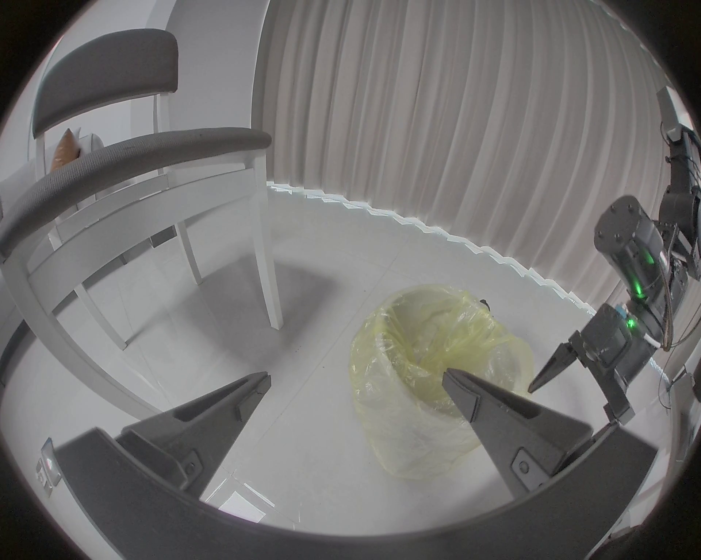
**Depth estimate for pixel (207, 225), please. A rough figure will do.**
906 millimeters.

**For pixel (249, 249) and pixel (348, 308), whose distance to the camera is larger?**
Pixel (249, 249).

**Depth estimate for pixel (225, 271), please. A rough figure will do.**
633 millimeters.

